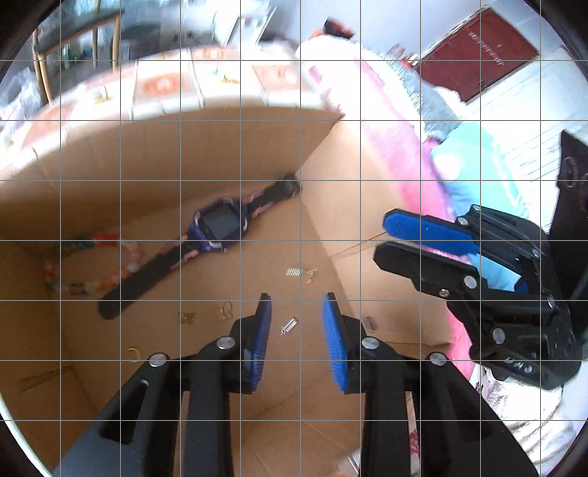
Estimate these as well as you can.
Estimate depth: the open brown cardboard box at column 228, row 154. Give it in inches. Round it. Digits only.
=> 6
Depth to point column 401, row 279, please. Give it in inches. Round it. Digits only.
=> 7
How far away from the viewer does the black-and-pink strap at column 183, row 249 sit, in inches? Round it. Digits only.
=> 7
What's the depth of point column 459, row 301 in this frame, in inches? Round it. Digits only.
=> 3
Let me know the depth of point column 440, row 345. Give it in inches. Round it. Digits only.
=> 6
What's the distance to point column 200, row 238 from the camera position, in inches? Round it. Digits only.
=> 7
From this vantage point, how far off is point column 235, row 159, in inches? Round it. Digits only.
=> 6
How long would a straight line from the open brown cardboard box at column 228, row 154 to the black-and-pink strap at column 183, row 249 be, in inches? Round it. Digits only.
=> 3
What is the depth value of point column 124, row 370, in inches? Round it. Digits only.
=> 5
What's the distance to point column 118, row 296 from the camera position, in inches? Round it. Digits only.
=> 5
